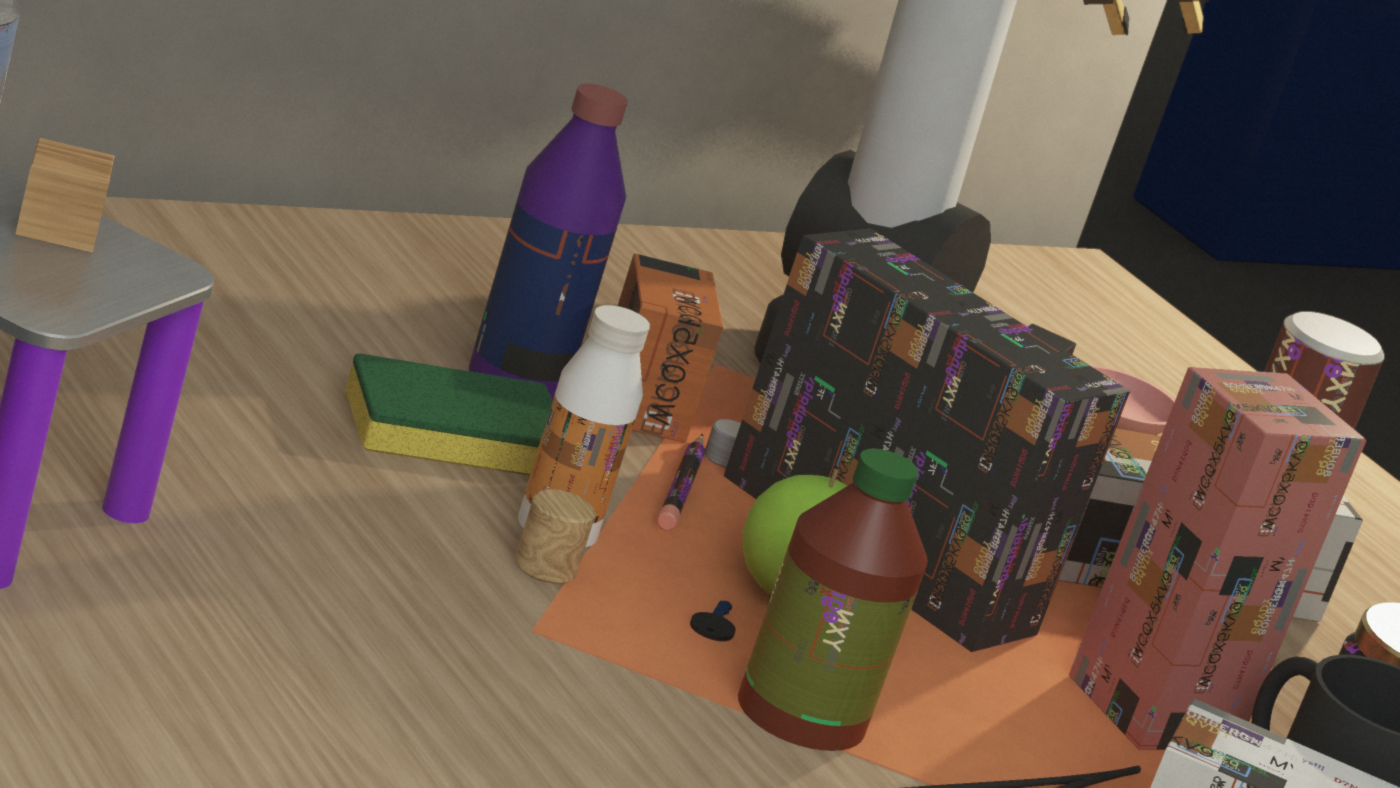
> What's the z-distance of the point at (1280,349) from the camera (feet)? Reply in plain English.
From the lens, the point at (1280,349) is about 6.8 feet away.
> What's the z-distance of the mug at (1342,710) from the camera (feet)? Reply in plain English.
From the lens, the mug at (1342,710) is about 5.3 feet away.
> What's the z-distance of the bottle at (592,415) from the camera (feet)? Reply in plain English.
From the lens, the bottle at (592,415) is about 5.7 feet away.
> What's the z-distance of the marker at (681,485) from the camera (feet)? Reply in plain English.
From the lens, the marker at (681,485) is about 6.1 feet away.
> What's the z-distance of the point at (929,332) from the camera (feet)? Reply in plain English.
From the lens, the point at (929,332) is about 5.8 feet away.
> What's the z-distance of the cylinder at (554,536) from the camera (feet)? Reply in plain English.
From the lens, the cylinder at (554,536) is about 5.6 feet away.
